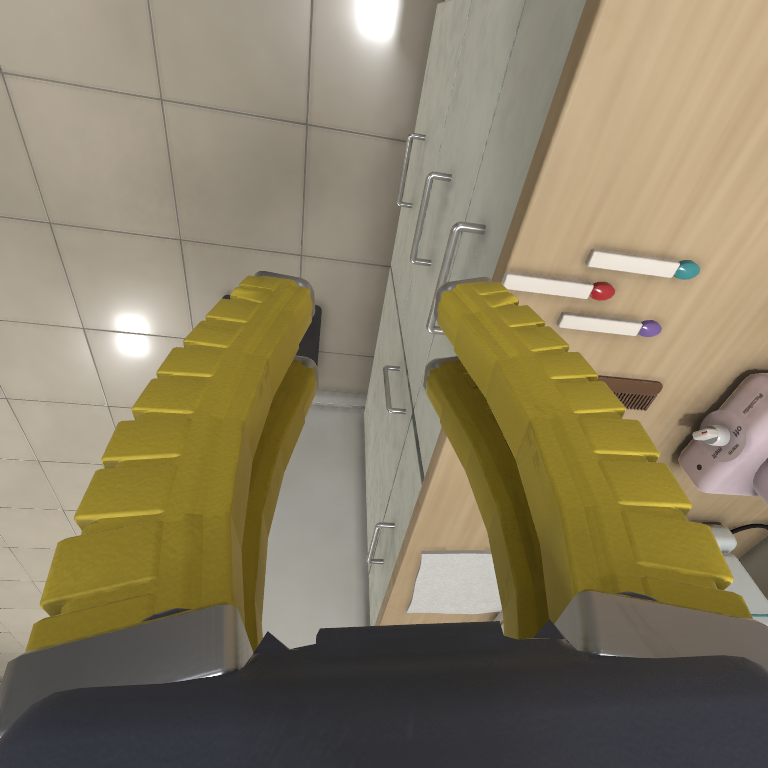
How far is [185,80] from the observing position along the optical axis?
3.240 ft

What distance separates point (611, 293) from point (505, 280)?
0.098 m

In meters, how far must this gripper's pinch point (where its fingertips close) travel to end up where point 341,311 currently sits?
1.264

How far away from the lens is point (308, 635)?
960 mm

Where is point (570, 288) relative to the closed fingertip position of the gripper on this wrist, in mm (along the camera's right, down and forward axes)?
(164, -69, 230)

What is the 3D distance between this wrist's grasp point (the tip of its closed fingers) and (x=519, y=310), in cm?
4.8

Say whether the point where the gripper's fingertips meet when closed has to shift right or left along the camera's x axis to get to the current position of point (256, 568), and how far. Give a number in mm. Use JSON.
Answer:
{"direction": "left", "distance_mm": 24}

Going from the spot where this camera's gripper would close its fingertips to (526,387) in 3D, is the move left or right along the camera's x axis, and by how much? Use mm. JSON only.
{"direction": "right", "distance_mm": 36}

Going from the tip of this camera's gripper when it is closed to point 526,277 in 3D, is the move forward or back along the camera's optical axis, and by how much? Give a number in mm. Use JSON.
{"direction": "forward", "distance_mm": 222}

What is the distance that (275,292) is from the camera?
12.4cm

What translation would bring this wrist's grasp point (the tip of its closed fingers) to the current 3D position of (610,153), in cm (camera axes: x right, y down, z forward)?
(16.8, -15.4, 17.1)

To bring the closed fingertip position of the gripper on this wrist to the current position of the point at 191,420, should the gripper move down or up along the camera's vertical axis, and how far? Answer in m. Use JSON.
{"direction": "down", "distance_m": 0.020}

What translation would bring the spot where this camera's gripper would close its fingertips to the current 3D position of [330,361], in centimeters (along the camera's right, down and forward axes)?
(-18.2, -6.4, 136.0)

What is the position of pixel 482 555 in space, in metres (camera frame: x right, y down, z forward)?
(0.149, 0.259, 0.659)

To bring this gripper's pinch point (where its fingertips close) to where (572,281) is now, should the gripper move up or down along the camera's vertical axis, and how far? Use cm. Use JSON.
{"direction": "up", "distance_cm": 7.5}

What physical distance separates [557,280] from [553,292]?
1.1 cm

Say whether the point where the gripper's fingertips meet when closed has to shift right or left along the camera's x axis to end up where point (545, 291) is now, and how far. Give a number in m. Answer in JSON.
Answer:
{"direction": "right", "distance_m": 0.143}

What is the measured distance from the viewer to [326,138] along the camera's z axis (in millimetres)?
1076

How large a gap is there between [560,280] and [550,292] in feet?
0.041

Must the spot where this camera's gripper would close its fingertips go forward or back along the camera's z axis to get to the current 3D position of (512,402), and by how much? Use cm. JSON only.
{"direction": "back", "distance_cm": 4.8}
